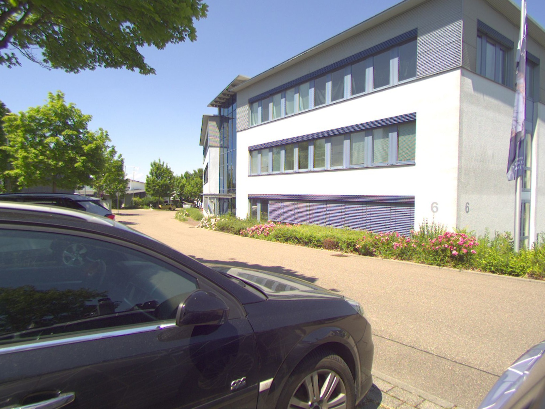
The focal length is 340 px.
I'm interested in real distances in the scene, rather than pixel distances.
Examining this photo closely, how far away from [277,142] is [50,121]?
1491 cm

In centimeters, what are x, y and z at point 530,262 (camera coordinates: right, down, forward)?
(590, 129, 823)

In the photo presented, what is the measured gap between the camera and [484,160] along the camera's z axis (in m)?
13.7

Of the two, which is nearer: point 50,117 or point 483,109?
point 483,109

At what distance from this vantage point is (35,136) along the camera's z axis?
20798 mm

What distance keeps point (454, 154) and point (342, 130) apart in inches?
216

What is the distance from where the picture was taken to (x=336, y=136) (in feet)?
57.0

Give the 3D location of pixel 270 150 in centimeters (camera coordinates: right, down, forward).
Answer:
(-15, -337, 2176)

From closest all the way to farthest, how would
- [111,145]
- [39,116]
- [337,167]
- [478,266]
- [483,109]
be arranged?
[478,266] → [483,109] → [337,167] → [39,116] → [111,145]

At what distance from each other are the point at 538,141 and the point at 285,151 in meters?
12.4

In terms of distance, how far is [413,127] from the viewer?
1419cm

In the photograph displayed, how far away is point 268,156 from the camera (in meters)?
22.0

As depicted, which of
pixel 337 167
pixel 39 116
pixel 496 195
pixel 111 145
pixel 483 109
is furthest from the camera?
pixel 111 145

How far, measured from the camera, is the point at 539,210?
1723 cm

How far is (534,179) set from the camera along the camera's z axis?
1730cm

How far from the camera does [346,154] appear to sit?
663 inches

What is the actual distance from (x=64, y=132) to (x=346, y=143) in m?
17.7

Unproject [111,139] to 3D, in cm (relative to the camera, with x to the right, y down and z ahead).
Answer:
(-1919, -744, 3896)

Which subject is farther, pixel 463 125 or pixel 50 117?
pixel 50 117

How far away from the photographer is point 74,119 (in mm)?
23112

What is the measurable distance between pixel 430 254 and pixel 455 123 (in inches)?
216

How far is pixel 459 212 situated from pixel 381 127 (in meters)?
4.86

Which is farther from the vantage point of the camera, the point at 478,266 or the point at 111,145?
the point at 111,145
